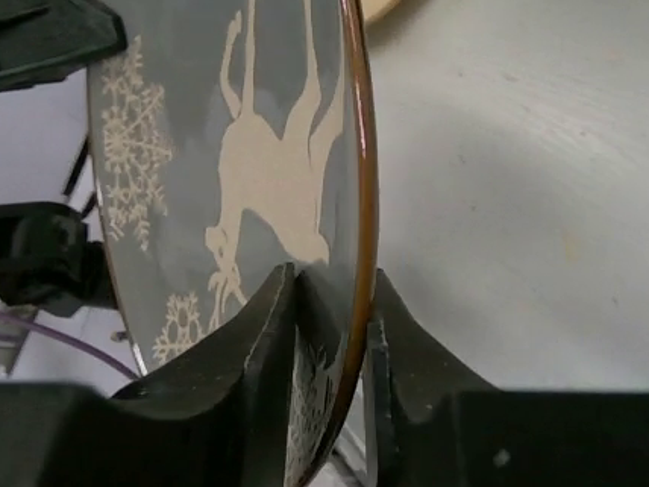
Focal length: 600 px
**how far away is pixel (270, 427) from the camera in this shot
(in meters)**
0.091

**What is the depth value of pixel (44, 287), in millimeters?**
505

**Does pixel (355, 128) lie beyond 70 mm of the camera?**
Yes

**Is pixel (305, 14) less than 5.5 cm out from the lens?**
No

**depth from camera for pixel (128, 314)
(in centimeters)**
25.9

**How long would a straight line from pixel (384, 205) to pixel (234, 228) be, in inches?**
8.3

